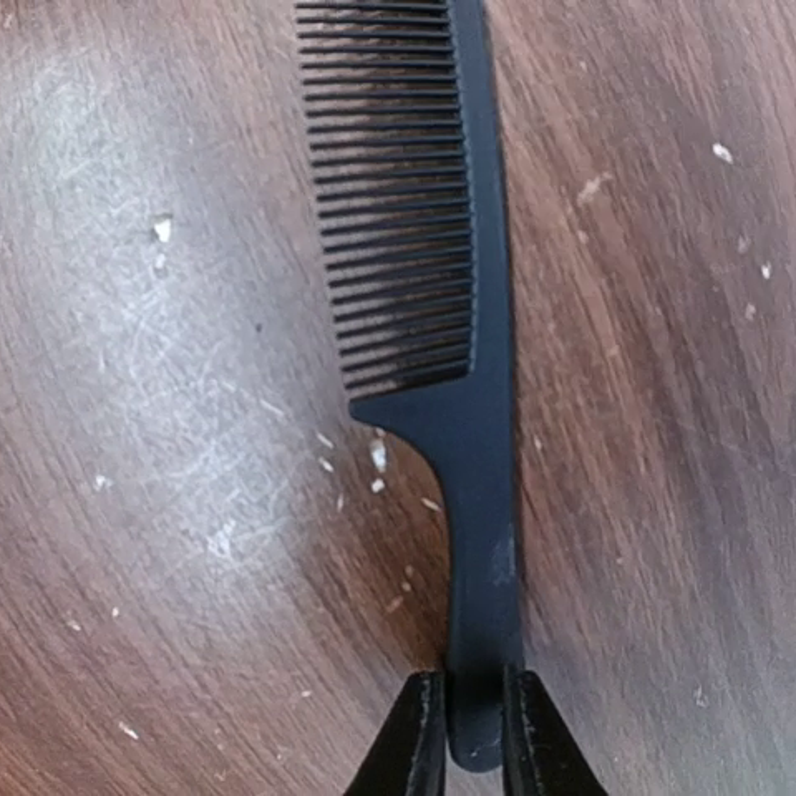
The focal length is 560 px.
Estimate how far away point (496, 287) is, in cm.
8.3
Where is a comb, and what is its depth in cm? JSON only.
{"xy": [395, 73], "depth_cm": 7.4}
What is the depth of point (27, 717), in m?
0.09
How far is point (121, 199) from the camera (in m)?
0.07
